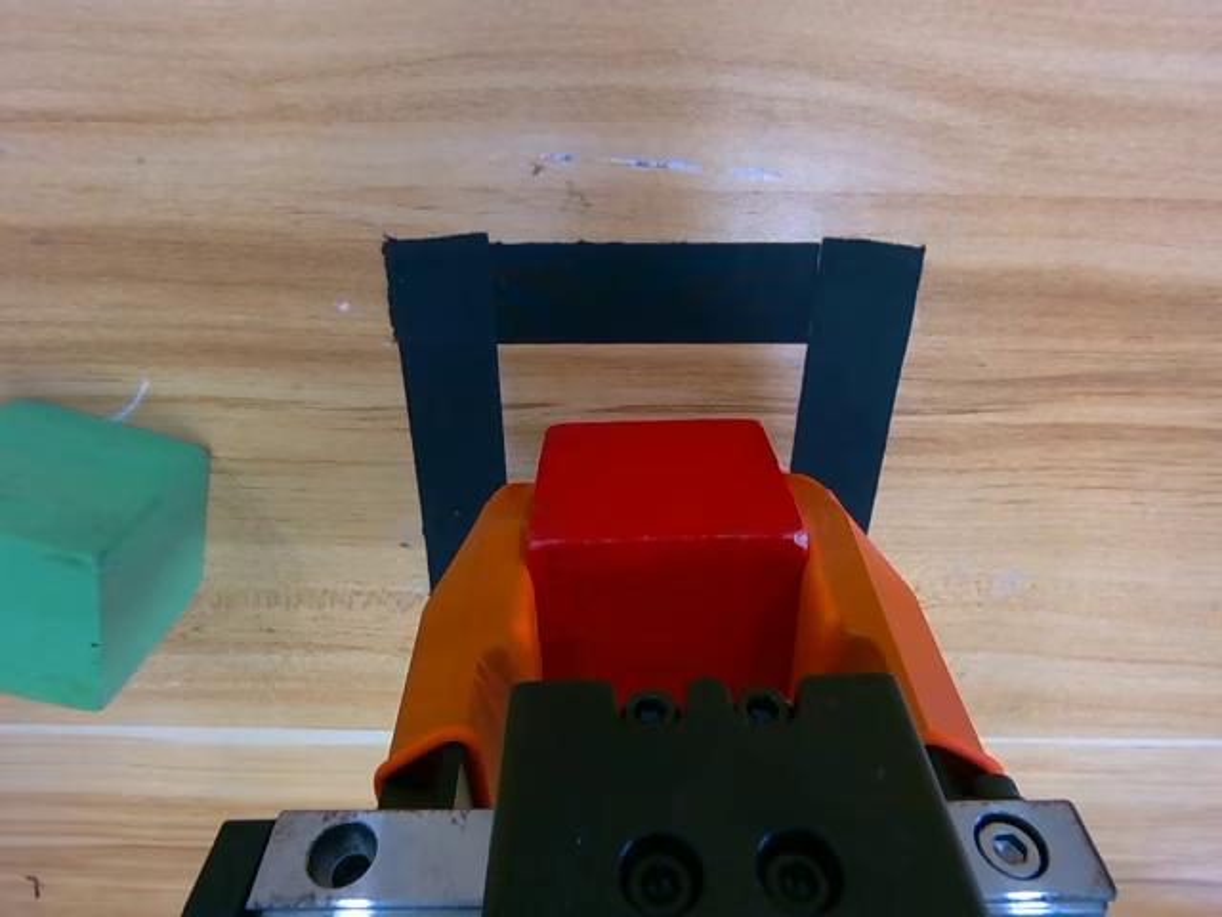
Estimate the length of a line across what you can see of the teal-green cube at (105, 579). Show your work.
Physical span ≈ 5.9 cm
Edge pixels: (105, 419), (105, 707)
Apparent span = 707 − 419 = 288 px
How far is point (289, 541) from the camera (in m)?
0.17
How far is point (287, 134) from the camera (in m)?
0.13
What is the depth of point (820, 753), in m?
0.07
